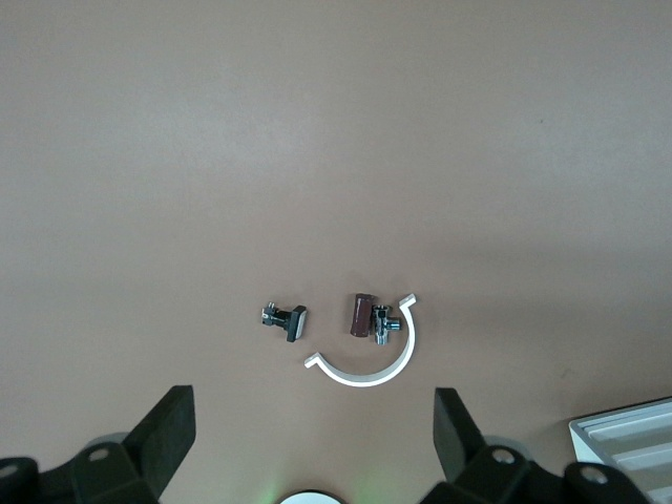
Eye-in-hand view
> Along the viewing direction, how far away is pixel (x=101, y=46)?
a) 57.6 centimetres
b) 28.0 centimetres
a)
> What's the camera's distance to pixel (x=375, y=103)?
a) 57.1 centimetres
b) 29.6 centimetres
a)
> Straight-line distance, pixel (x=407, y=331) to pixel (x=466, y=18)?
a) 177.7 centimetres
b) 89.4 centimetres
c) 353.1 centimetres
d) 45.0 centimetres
d)
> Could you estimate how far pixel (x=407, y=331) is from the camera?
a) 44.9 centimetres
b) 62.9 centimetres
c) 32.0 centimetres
b)
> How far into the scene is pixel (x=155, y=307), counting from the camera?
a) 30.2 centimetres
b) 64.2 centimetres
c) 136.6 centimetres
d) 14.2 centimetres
b)
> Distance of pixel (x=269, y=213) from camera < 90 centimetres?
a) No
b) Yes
b)
